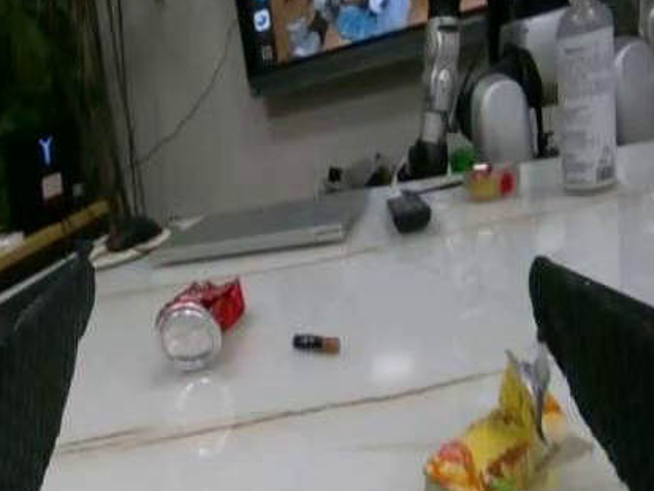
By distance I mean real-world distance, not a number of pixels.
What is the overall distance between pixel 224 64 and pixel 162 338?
2.444m

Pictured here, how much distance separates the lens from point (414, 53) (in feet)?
7.853

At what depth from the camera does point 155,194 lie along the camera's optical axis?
2.943 metres

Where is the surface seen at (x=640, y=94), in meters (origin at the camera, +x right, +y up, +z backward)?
(0.522, 0.190, -0.941)

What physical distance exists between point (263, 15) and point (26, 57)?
1174 mm

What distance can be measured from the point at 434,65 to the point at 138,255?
0.591 meters

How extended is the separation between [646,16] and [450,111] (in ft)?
1.123

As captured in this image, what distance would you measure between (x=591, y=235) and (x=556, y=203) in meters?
0.105

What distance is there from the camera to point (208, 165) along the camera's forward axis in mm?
2840

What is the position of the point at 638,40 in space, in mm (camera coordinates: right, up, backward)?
(531, 264, -963)

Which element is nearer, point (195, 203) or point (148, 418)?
point (148, 418)

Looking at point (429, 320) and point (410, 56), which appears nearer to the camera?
point (429, 320)

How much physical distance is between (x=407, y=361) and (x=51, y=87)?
8.541 feet

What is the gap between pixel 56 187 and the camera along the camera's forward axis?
1.693 metres

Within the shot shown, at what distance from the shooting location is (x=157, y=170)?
114.44 inches

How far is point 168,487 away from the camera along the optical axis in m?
0.326

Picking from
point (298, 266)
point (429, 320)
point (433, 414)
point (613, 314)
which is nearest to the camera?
point (613, 314)

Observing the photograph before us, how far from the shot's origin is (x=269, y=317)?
524mm

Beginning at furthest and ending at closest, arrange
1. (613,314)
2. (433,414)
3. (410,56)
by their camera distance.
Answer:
1. (410,56)
2. (433,414)
3. (613,314)

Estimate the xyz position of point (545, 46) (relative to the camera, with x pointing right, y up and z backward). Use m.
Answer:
(0.370, 0.256, -0.942)

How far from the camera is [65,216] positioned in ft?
5.694

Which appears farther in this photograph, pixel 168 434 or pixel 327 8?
pixel 327 8

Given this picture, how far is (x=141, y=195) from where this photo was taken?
2.895 m
